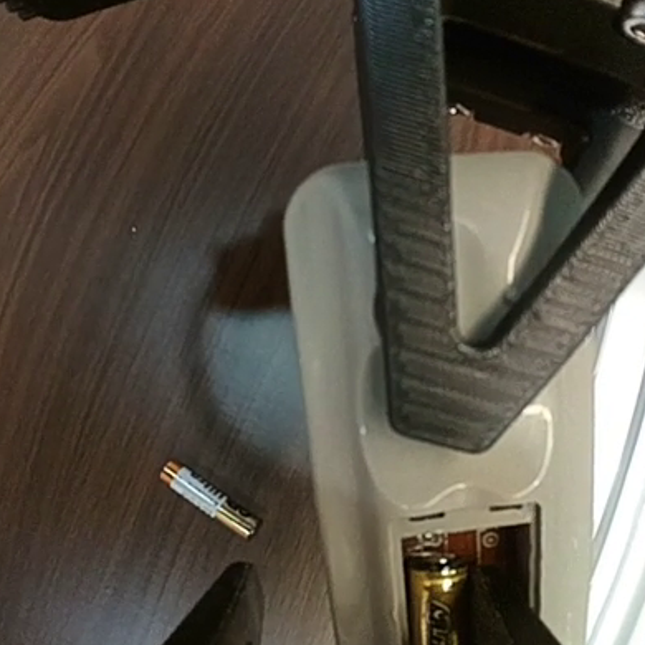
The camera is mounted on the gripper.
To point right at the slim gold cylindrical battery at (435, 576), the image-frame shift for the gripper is up.
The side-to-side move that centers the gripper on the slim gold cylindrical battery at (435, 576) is 1.2 centimeters to the right.
